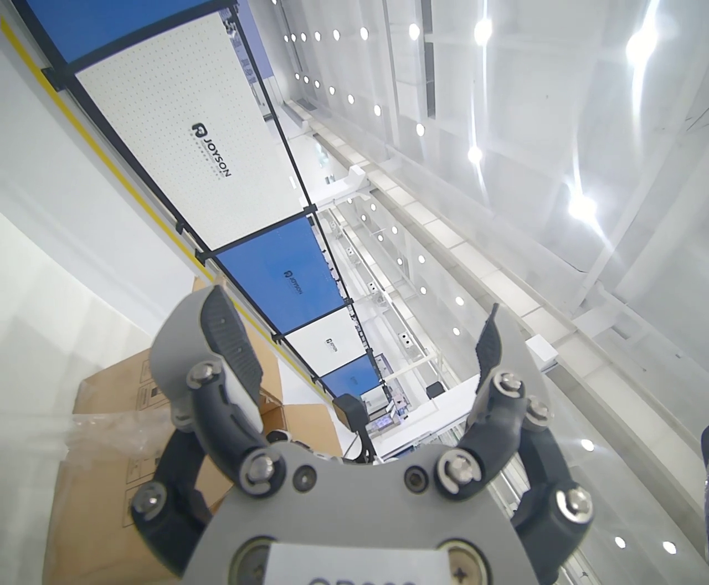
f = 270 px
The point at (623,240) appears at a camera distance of 357 cm.
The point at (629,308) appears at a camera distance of 383 cm.
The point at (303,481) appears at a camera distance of 6 cm.
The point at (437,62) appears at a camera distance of 461 cm.
